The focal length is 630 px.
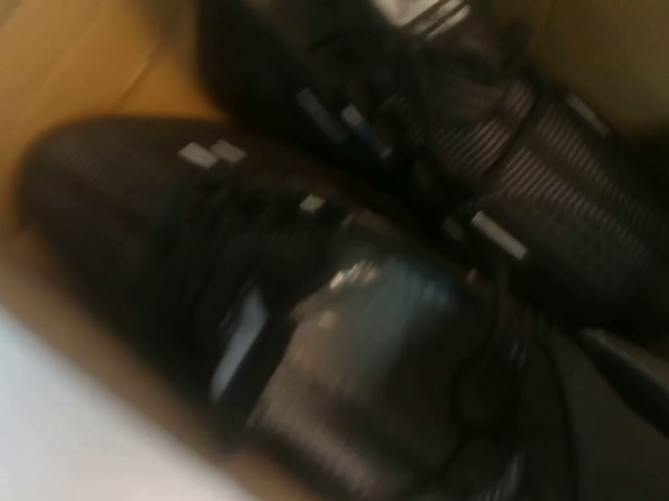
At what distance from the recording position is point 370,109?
0.239 meters

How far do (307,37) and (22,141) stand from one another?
0.135 meters

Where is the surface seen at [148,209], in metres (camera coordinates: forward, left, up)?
(0.245, 0.069, 0.019)

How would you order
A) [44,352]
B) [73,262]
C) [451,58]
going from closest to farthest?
[451,58]
[73,262]
[44,352]

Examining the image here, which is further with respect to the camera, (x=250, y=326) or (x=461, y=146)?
(x=461, y=146)

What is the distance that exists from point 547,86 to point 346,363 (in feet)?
0.461

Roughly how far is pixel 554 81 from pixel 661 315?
9.9 centimetres

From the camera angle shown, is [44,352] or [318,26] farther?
[44,352]

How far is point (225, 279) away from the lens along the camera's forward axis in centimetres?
21.5

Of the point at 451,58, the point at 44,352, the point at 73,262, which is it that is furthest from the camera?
the point at 44,352

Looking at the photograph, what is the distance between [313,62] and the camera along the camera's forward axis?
24.1 cm

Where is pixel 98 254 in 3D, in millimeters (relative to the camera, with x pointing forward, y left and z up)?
(252, 90, 1)

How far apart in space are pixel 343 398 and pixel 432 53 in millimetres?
121

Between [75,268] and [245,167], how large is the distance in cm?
8.3

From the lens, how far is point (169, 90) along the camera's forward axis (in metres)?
0.328

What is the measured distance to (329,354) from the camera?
0.190 meters

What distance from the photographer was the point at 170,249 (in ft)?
0.766

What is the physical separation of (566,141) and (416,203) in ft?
0.197

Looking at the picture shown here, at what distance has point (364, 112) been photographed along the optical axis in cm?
24.0

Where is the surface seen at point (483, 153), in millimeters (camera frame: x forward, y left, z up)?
(233, -58, 38)

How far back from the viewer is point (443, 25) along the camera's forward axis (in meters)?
0.216

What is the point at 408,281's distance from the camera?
19.6cm

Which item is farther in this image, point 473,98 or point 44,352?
point 44,352
